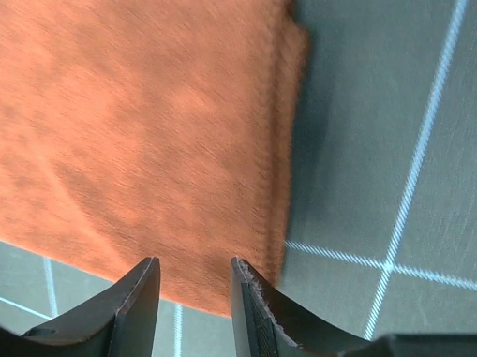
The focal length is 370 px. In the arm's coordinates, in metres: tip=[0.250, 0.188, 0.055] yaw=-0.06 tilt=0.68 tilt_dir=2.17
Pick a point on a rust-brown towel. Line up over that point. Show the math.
Rust-brown towel: pixel (97, 135)
Where the gripper would land: (225, 240)
Offset right in the picture: about -0.070 m
Offset up in the picture: about 0.046 m
Picture right, in the arm's axes = (cos(yaw), sin(yaw)) = (cos(-0.06), sin(-0.06)) = (0.998, -0.060)
Picture up, in the arm's axes = (-sin(yaw), cos(yaw)) = (0.060, 0.998)
Move = offset right * picture right + offset up * picture up = -0.070 * (0.998, -0.060) + 0.046 * (0.060, 0.998) = (-0.067, 0.050) m
New position = tip + move = (0.250, 0.188) + (-0.067, 0.050) = (0.183, 0.238) m
Length of the move = sqrt((-0.067)^2 + 0.050^2) = 0.084 m
Lined up before the move (within 0.02 m)? 0.084 >= 0.02, so no
